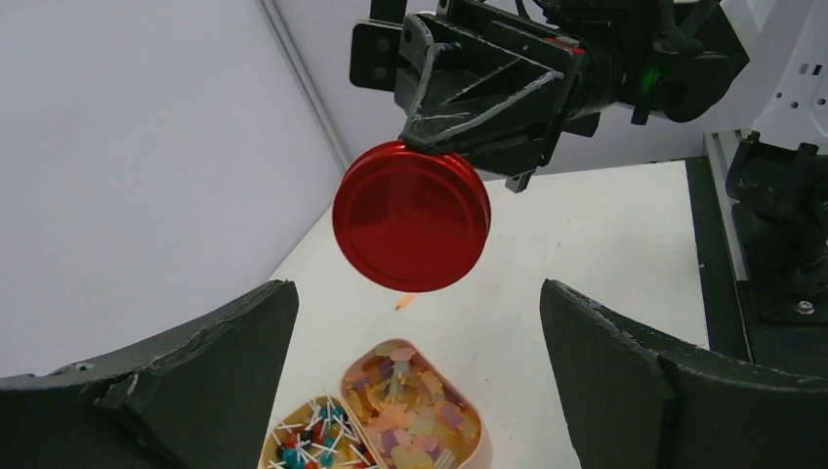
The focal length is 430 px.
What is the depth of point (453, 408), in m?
0.432
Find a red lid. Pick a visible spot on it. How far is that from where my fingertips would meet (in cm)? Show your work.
Where the fingertips would meet: pixel (415, 291), depth ≈ 14.9 cm
Red lid: pixel (412, 210), depth ≈ 16.9 cm
Ahead = object depth - fingertip depth = 16.9 - 14.9 = 2.0 cm
Right of the fingertips ≈ -0.1 cm
Down from the fingertips ≈ -3.0 cm
Straight-line distance = √(ahead² + right² + down²) = √(2.0² + (-0.1)² + (-3.0)²) = 3.6 cm
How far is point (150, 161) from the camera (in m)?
0.625
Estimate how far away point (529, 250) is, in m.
0.629
